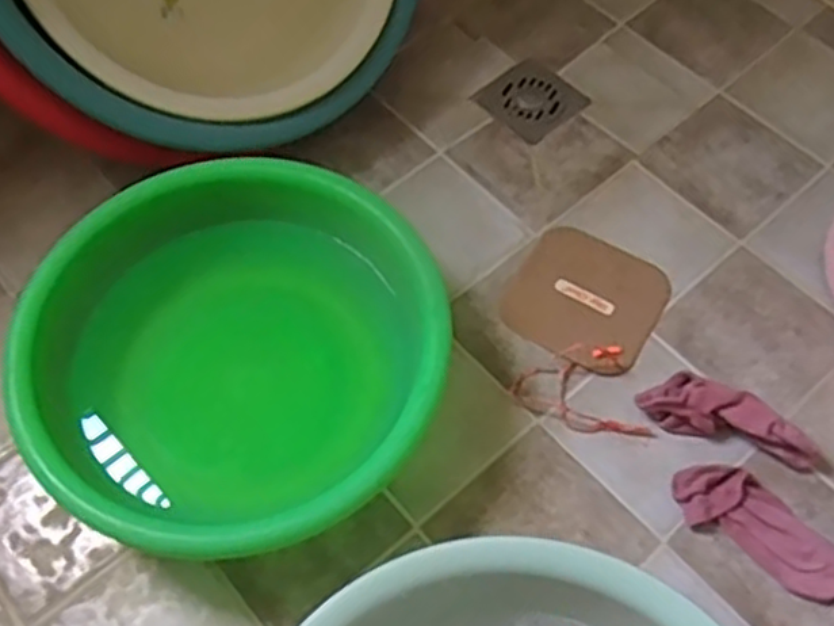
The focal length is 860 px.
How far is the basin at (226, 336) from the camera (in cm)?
76.4
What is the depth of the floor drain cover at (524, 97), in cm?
101.4
